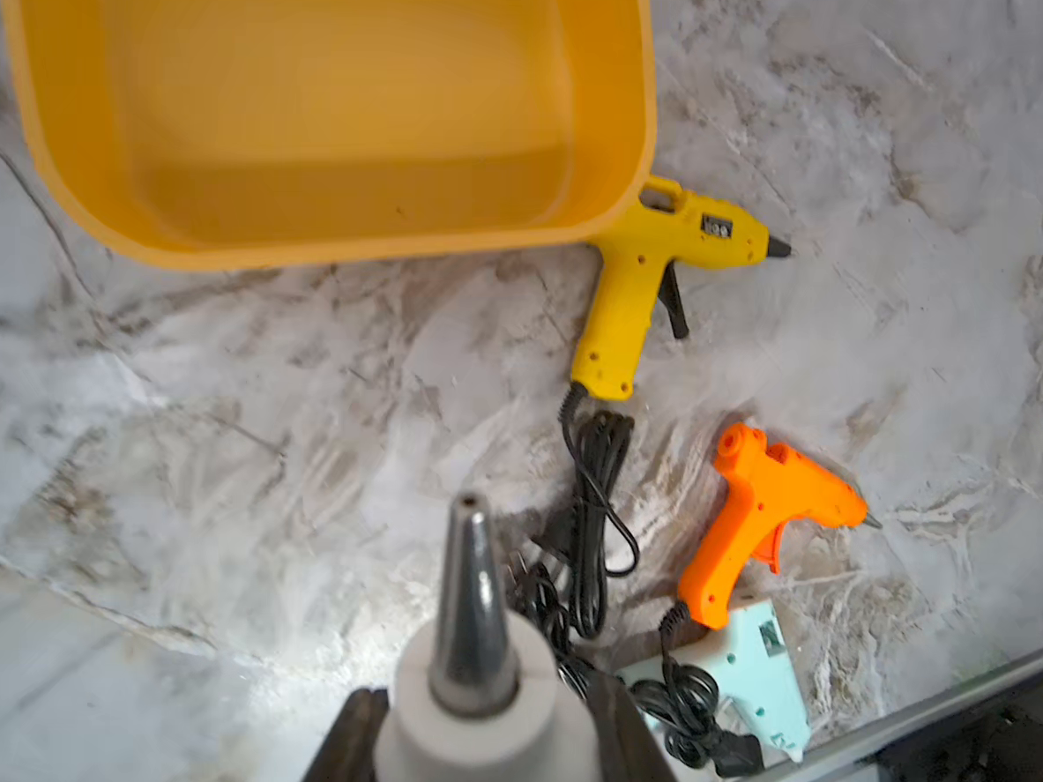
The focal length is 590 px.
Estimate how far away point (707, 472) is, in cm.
35.8
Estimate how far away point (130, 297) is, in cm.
26.9
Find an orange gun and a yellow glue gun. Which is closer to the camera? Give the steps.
Orange gun: pixel (778, 487), depth ≈ 34.4 cm
Yellow glue gun: pixel (679, 226), depth ≈ 31.3 cm
Compare the depths: 31.3 < 34.4
Closer to the camera: yellow glue gun
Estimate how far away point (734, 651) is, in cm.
33.9
